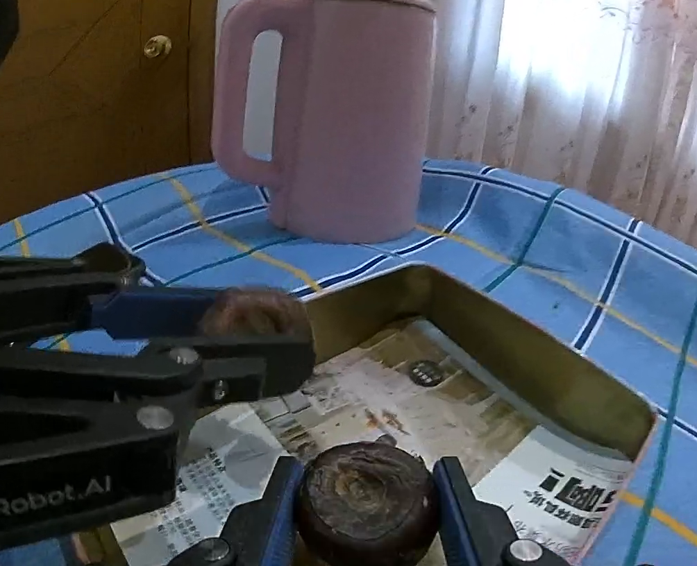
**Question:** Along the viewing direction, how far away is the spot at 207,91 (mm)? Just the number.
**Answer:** 891

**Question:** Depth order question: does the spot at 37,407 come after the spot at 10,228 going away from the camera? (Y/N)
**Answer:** N

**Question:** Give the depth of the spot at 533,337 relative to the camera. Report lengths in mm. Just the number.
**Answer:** 185

